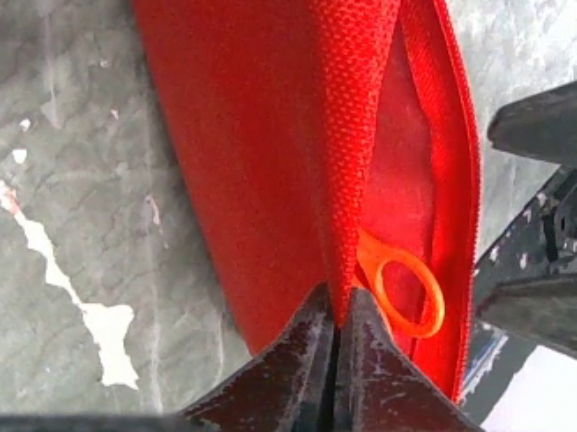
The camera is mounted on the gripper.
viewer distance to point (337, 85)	4.6 in
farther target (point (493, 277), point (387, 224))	Point (493, 277)
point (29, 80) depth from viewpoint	7.8 in
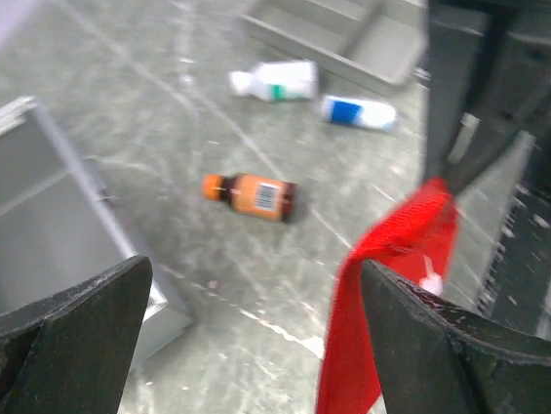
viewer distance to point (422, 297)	4.0 in
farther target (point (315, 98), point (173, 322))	Point (315, 98)
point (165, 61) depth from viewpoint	20.9 in
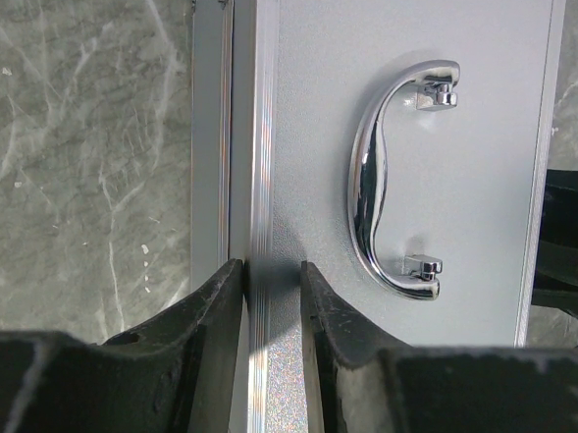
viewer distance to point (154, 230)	11.0 in
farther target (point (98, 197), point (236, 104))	Point (98, 197)
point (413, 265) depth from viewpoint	6.6 in
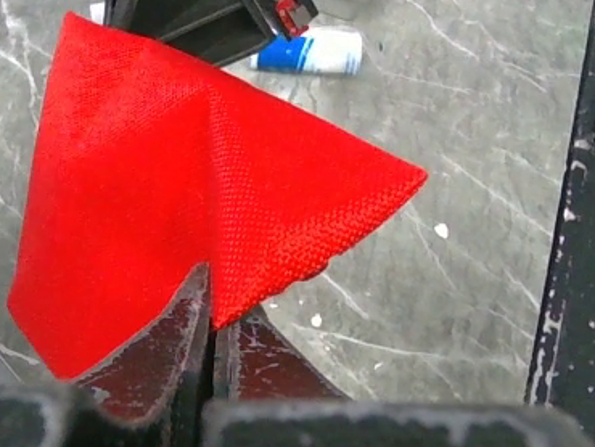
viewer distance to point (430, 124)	18.3 in
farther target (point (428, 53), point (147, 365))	Point (428, 53)
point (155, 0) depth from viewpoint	9.2 in
